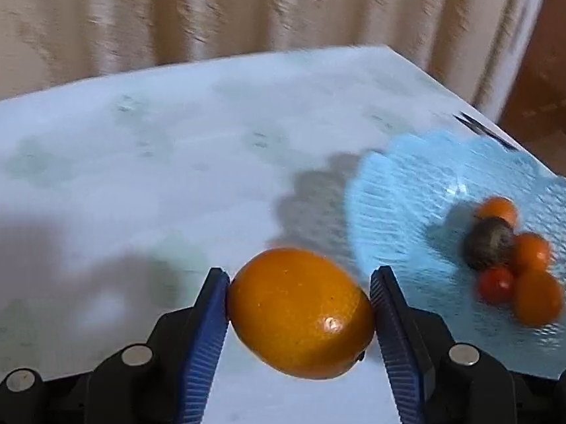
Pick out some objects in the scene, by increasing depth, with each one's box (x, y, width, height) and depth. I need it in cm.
1. small red tomato: [476, 265, 38, 40]; 24.4 cm
2. dark brown round fruit: [462, 217, 52, 54]; 25.5 cm

